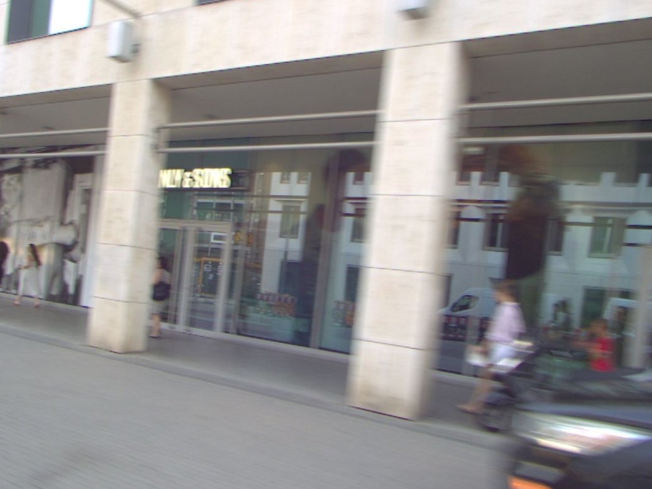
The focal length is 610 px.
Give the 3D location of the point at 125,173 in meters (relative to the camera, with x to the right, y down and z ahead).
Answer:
(-3.24, -1.09, 9.88)

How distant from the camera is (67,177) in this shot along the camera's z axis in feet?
52.1

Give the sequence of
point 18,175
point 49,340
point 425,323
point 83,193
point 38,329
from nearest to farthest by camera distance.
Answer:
point 425,323 < point 49,340 < point 38,329 < point 83,193 < point 18,175

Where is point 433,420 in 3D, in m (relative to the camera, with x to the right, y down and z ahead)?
(1.28, 2.02, 7.18)

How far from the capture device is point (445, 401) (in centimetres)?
846

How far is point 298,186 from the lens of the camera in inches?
1502

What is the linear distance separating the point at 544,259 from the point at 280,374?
625 cm

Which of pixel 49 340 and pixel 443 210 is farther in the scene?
pixel 49 340

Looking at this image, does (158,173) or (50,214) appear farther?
(50,214)

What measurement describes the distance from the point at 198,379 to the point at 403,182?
3727 mm

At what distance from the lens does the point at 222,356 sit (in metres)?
10.5

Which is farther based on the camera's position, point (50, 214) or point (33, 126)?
point (50, 214)

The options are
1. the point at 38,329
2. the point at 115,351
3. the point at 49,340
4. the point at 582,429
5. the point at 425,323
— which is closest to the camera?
the point at 582,429

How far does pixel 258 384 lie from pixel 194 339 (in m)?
4.79

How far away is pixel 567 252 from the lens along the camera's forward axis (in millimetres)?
29678

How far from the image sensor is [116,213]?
992 cm

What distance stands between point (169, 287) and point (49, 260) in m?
5.98

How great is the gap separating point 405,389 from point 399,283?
119 centimetres

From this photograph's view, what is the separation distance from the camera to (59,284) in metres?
15.7

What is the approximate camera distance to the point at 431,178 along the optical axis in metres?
7.18

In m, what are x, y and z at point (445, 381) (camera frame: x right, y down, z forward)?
(2.01, 2.23, 10.16)

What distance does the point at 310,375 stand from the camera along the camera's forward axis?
31.0 ft

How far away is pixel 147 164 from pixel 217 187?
3.18 meters
